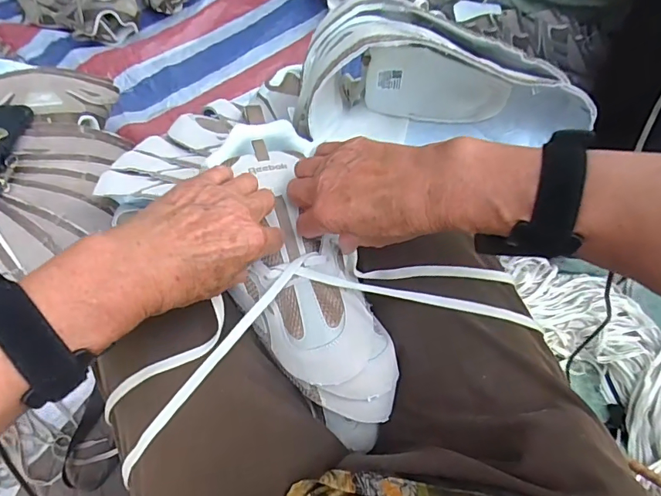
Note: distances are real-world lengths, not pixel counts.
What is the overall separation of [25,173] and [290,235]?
0.396m

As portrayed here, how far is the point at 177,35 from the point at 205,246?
3.351ft

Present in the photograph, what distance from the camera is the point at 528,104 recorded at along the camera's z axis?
1.447 feet

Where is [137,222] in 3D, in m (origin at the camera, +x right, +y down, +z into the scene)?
(-0.116, -0.015, 0.265)

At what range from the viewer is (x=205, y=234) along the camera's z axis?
27.9 centimetres

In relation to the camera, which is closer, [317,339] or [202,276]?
[202,276]

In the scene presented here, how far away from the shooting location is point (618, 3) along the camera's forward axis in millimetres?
870

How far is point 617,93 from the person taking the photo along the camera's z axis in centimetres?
79.8

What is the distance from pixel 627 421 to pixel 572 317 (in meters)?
0.175

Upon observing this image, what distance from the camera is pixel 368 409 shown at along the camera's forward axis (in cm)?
38.7

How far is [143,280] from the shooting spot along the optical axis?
0.806ft

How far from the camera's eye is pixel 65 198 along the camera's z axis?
0.552 meters

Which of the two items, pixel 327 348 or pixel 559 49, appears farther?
pixel 559 49

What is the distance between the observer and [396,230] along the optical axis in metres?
0.303

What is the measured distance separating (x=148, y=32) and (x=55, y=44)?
22.3 centimetres

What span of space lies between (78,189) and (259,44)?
27.13 inches

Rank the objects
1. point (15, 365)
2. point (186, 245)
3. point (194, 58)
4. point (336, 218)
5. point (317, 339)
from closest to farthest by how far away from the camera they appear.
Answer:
point (15, 365) < point (186, 245) < point (336, 218) < point (317, 339) < point (194, 58)

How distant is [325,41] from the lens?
0.416 meters

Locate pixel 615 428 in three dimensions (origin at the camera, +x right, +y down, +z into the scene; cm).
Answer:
(45.4, 28.8, 74.7)

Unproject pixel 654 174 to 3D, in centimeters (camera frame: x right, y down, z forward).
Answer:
(16.3, -3.7, 23.7)

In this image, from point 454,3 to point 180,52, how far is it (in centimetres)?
64.2

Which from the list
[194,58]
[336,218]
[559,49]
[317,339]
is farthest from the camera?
[194,58]

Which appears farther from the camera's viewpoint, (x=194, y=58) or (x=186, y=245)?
(x=194, y=58)
